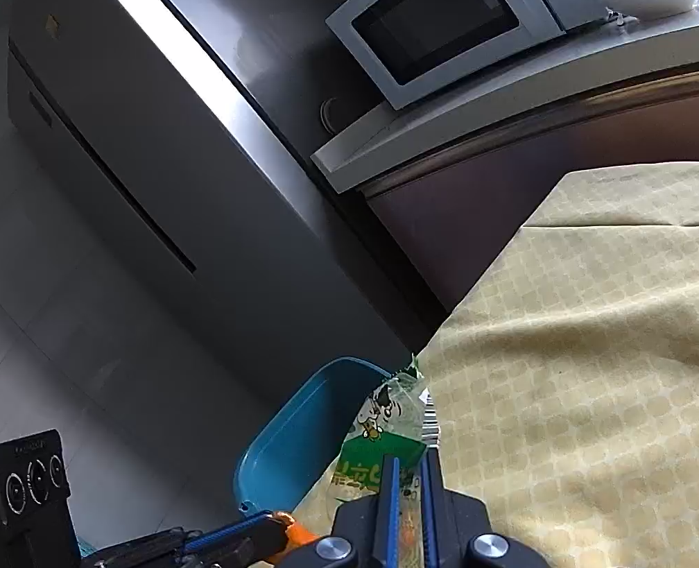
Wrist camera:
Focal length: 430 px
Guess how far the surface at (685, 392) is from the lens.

Approximately 13.5cm.

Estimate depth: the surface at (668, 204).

Approximately 23.1cm.

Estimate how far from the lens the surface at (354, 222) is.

Approximately 75.5cm.

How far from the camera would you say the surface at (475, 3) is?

Approximately 55.7cm.

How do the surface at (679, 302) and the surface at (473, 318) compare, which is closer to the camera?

The surface at (679, 302).

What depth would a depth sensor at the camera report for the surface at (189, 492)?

Approximately 136.1cm.

